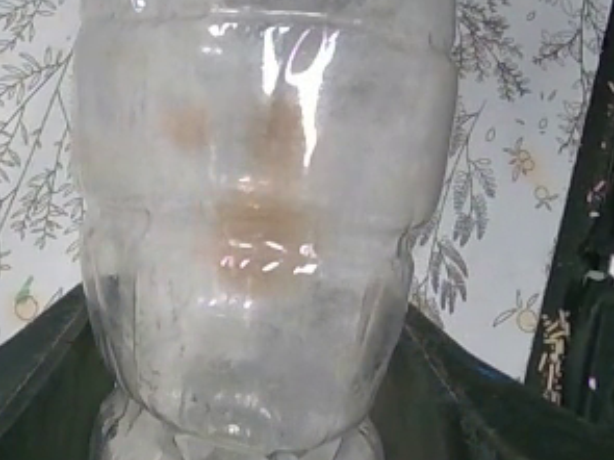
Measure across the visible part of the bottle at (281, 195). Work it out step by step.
Physical span ≈ 4.7 cm
Edges: (82, 195), (438, 195)
Span in pixels = 438 - 82 = 356 px
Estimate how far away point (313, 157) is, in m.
0.095
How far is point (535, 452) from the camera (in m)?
0.074
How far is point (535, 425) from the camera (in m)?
0.083
